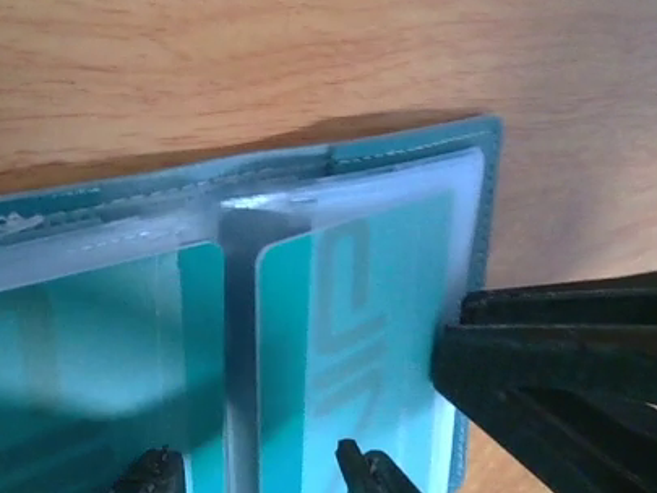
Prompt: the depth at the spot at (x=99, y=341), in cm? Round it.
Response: Approximately 8 centimeters.

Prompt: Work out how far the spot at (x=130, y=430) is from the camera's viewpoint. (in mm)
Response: Approximately 88 millimeters.

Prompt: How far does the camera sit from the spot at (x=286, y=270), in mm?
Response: Approximately 101 millimeters.

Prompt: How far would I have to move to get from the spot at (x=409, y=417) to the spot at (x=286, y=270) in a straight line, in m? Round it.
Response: Approximately 0.06 meters.

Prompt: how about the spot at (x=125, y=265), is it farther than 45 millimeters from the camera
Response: Yep.

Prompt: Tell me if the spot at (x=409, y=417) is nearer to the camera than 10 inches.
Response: Yep.

